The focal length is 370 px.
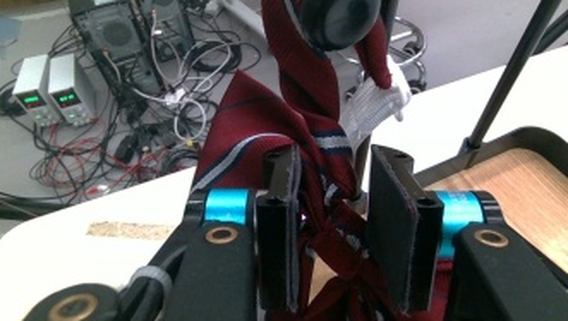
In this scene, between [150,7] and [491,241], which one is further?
[150,7]

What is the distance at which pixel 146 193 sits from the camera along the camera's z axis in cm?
29.8

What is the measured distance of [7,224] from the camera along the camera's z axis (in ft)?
3.477

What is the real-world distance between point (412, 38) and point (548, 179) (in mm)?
1276

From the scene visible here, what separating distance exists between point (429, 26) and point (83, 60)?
4.703ft

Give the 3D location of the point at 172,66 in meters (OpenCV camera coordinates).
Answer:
(-0.432, -0.367, 1.457)

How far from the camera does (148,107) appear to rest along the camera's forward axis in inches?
51.42

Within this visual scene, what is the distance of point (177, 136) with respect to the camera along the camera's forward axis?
1216 millimetres

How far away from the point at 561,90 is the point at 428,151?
0.497ft

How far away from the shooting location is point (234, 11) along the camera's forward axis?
1.632 m

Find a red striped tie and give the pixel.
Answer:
[296,126]

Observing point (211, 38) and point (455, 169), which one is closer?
point (455, 169)

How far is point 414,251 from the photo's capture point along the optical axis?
0.241ft

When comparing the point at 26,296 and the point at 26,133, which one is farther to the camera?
the point at 26,133

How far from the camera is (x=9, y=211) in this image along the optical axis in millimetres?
899

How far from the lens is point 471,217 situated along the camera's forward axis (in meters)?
0.075

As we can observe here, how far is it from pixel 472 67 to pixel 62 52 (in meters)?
1.651

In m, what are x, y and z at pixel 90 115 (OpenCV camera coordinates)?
(-0.667, -0.154, 1.299)
